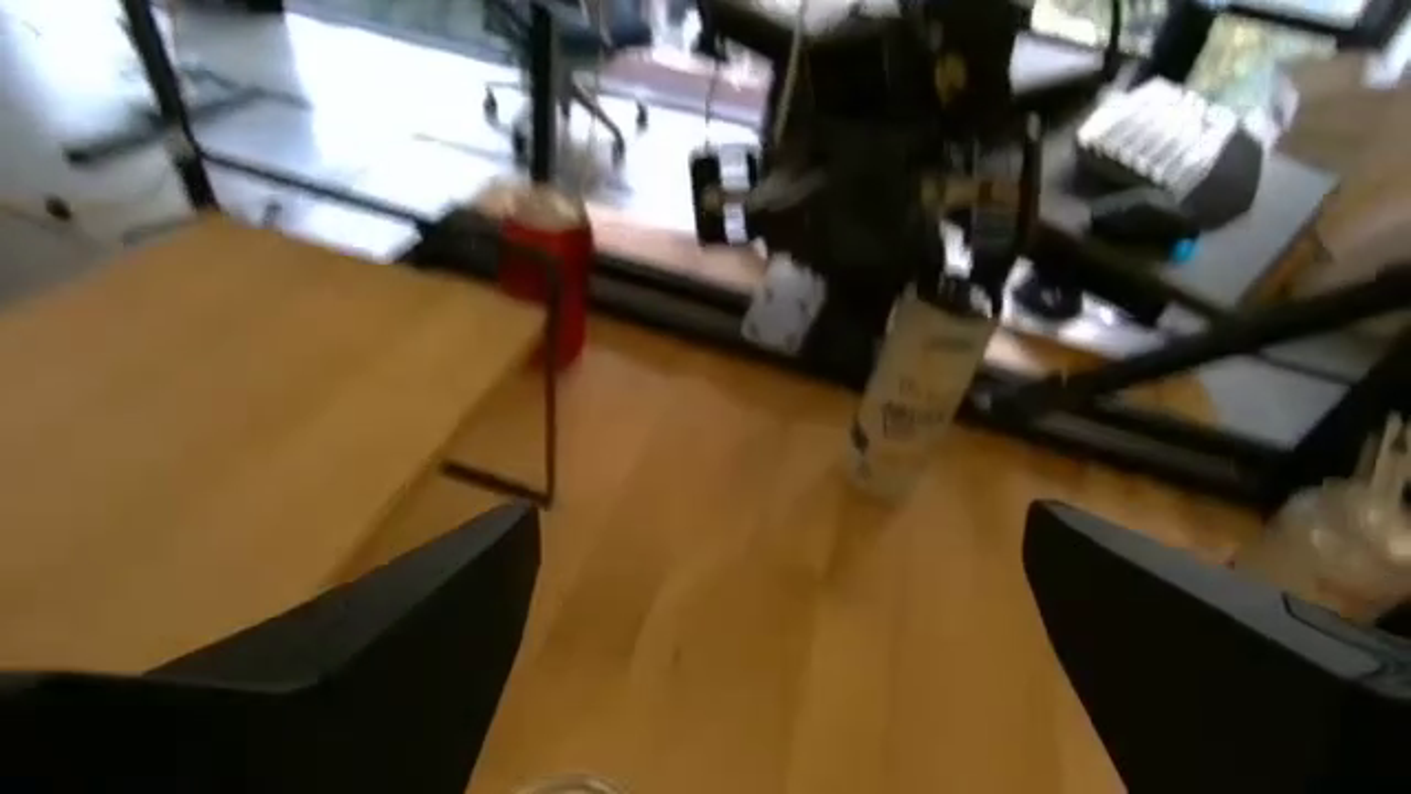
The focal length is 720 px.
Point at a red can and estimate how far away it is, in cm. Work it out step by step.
Location: (545, 228)
Edges: (499, 272), (587, 279)
Size in the image = sqrt((587 - 499)^2 + (279 - 272)^2) = 88 px
Actual size: about 6.0 cm
Distance from the camera = focal length * actual size / size in the image = 720 * 6.0 / 88 = 49.1 cm
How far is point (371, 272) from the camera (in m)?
0.36
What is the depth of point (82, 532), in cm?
22.9
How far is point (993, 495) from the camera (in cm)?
52.3
